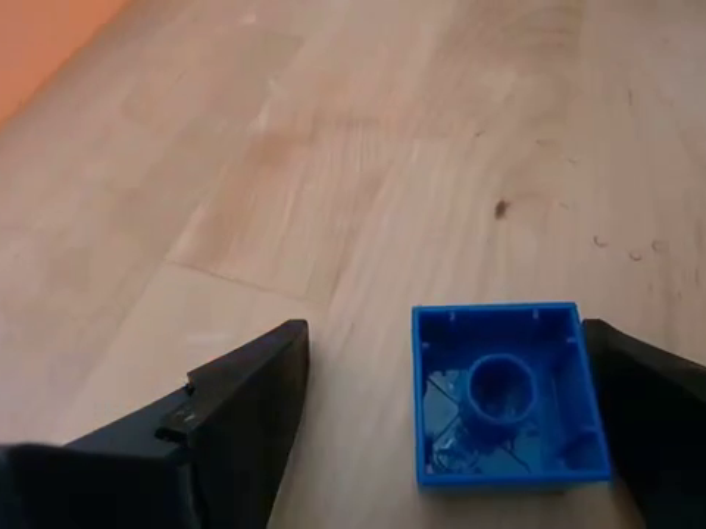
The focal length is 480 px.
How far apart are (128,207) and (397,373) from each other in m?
0.067

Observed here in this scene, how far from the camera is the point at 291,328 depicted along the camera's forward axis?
0.078 meters

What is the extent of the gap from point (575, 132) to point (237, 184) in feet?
0.244

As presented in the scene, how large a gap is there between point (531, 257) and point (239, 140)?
0.226ft

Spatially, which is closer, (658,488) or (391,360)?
(658,488)

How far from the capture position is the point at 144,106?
0.119 m

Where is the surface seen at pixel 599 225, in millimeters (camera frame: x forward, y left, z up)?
(90, -49, 8)

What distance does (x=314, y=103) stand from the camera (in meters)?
0.113

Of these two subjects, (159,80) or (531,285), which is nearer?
(531,285)

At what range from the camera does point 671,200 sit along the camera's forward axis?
0.090 meters

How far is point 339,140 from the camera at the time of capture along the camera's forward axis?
107 millimetres

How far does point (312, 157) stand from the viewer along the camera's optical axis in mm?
106

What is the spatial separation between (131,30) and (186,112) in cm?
3.8

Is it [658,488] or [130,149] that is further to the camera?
[130,149]

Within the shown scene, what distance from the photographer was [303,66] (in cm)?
11.9

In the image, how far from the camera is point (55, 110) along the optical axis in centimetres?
12.2

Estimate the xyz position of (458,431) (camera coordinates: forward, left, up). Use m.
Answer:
(0.075, -0.017, -0.027)

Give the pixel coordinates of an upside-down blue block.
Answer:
[508,396]
